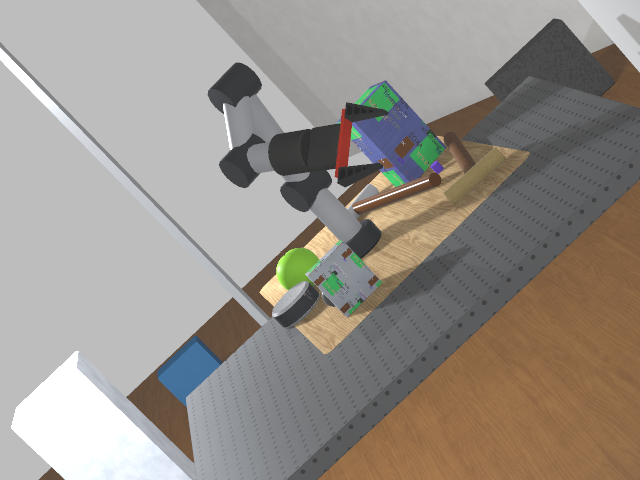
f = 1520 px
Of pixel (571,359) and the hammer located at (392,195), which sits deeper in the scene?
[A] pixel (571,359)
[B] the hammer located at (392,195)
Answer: A
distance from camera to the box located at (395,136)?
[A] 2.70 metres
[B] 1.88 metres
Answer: A
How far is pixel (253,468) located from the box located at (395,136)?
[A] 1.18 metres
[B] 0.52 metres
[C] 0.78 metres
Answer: C
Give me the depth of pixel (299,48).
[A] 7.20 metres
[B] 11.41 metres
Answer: A
